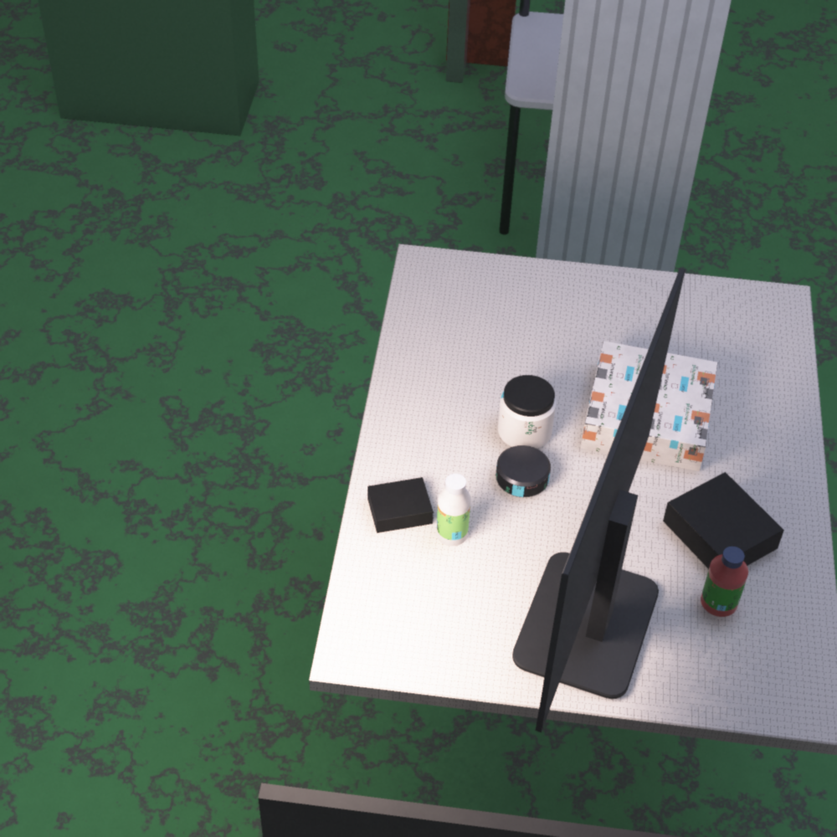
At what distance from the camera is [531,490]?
2235mm

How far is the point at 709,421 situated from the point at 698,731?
528mm

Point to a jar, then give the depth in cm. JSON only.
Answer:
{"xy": [526, 412], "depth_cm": 225.0}

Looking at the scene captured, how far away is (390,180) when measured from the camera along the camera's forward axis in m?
4.190

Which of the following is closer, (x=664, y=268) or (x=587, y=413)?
(x=587, y=413)

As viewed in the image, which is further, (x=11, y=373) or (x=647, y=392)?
(x=11, y=373)

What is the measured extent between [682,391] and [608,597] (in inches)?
19.04

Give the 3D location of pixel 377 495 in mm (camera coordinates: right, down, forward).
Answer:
(-64, 117, 2206)

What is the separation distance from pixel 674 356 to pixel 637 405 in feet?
1.999

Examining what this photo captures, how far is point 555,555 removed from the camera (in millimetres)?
2165

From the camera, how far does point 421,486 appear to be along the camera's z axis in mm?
2220

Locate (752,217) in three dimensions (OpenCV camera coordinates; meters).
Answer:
(0.955, -0.577, 4.121)

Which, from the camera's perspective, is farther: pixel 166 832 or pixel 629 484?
pixel 166 832

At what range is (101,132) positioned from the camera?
4.306 m

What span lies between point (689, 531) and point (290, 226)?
2141mm

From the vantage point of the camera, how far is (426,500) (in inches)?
86.65

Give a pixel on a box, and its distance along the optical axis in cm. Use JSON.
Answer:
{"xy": [673, 410], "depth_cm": 230.3}

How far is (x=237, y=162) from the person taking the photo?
4226 mm

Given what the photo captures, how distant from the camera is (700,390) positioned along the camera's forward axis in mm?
2335
